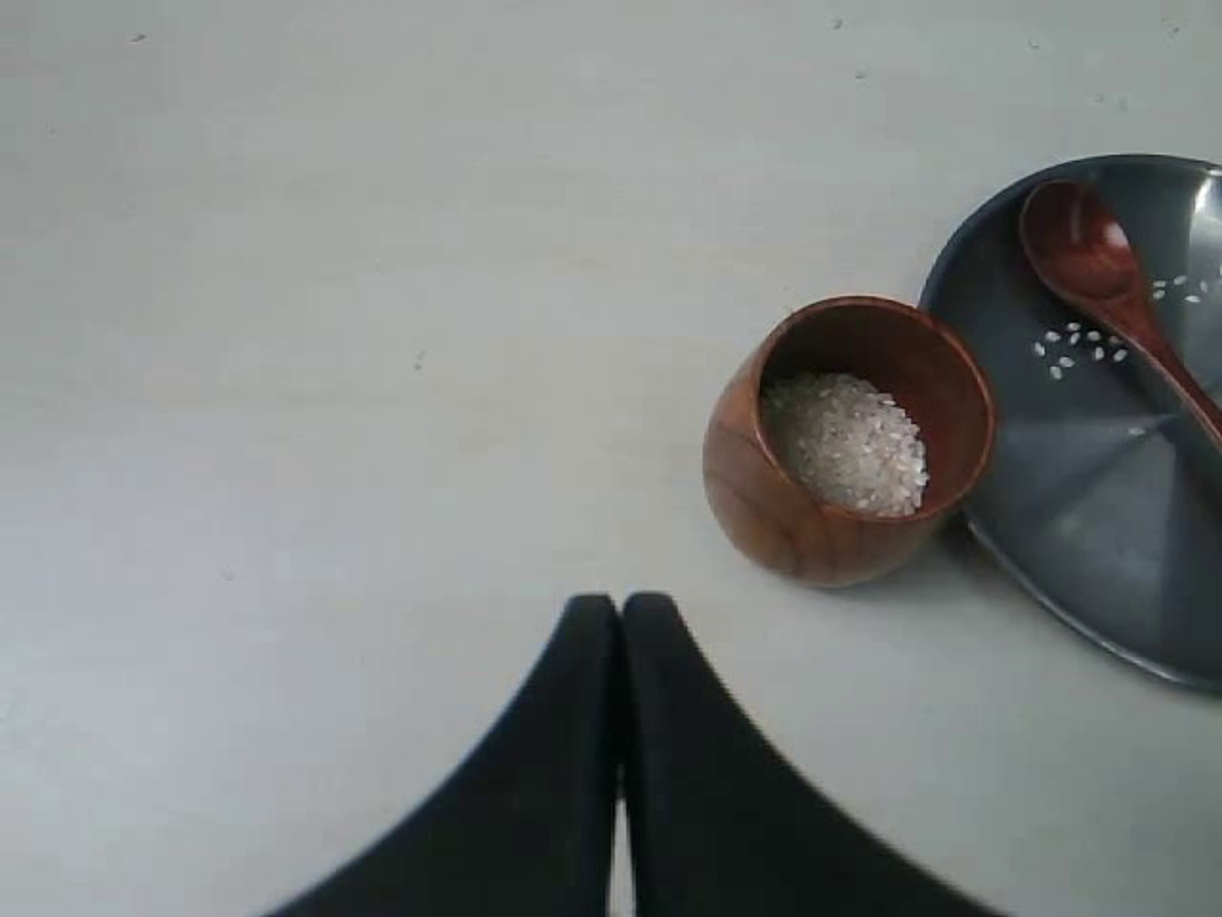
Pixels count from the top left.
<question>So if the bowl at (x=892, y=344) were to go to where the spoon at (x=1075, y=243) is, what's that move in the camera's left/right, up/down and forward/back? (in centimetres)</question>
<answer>9 to the right; 4 up; 8 forward</answer>
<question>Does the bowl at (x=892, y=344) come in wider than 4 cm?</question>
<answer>yes</answer>
